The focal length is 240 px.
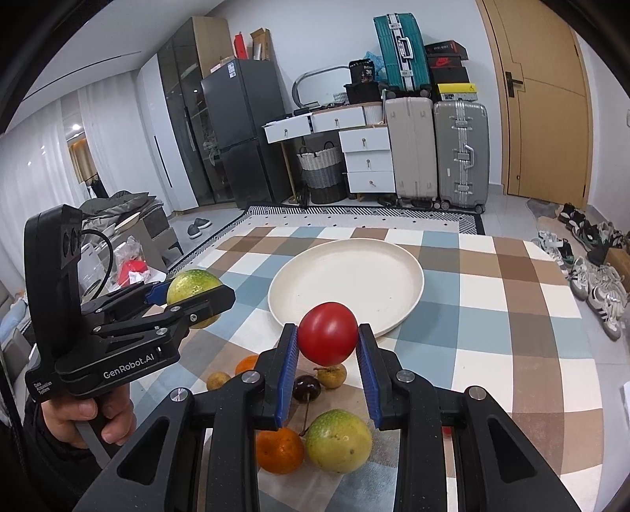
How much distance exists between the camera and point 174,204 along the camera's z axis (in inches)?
135.49

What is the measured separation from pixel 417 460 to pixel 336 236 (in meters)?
0.476

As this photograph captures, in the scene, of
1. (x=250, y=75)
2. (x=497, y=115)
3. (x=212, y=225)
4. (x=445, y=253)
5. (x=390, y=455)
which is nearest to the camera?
(x=390, y=455)

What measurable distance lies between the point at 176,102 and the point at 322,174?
258.5 cm

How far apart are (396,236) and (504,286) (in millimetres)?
232

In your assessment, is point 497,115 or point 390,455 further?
point 497,115

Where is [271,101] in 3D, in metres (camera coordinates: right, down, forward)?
(-0.603, -1.873, 2.106)

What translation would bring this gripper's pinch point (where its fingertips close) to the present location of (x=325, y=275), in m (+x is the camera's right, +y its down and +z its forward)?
(-0.003, -0.032, 0.263)

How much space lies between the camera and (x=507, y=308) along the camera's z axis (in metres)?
0.259

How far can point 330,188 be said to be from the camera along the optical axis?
221.6 centimetres

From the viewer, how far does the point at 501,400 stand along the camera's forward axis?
0.171 metres

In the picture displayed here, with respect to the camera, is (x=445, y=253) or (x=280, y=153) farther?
(x=280, y=153)

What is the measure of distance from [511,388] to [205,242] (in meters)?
2.427

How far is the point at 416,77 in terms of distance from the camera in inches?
53.69

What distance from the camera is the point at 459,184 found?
1.607 m

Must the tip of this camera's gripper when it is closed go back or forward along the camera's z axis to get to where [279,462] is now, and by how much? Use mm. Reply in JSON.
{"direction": "forward", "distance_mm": 21}

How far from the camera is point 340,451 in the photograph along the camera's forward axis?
13.9 cm

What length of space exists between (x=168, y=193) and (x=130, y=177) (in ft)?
2.682

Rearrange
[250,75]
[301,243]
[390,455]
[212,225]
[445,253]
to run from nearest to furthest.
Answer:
[390,455] → [445,253] → [301,243] → [250,75] → [212,225]

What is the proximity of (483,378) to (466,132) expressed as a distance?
1.853 metres

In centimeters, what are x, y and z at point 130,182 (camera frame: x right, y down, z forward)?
(-299.8, -138.5, 259.7)

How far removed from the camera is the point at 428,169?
1.694m

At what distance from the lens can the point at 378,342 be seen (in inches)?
10.71

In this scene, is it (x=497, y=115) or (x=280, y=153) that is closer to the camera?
(x=497, y=115)

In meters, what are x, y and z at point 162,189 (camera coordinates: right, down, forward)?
(-2.774, -1.411, 3.228)

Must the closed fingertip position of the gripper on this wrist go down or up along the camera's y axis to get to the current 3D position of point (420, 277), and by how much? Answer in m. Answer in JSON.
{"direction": "up", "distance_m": 0.031}

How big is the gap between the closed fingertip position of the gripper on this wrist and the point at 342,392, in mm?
133
